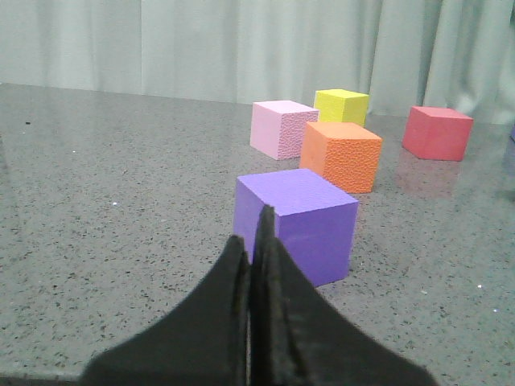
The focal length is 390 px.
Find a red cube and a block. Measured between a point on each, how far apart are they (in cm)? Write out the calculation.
Red cube: at (437, 133), depth ≈ 52.6 cm
Block: at (315, 213), depth ≈ 23.7 cm
Gap in the image plane ≈ 21.7 cm
Depth gap = 52.6 - 23.7 = 28.9 cm
Straight-line distance = √(gap in the image plane² + depth gap²) = √(21.7² + 28.9²) = 36.1 cm
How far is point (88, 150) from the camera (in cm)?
46.4
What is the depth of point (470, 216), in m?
0.382
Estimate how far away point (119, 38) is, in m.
0.735
